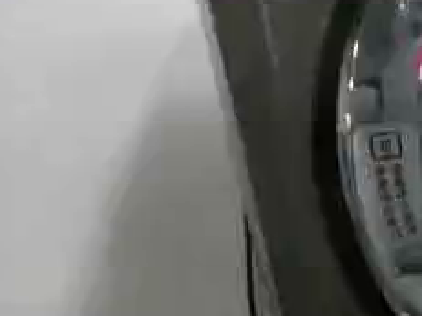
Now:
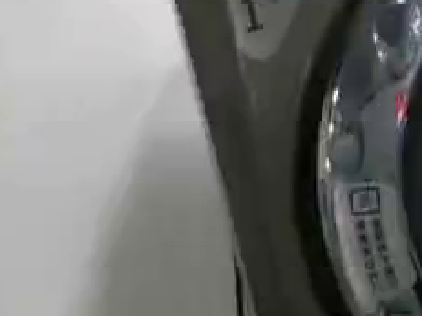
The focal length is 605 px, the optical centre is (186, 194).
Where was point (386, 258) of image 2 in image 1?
[406, 205]
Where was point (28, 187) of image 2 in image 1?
[38, 142]
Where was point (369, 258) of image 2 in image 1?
[389, 205]
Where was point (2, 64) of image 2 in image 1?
[13, 17]
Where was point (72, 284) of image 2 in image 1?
[81, 240]
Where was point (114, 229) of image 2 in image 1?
[124, 186]
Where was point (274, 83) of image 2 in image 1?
[294, 25]
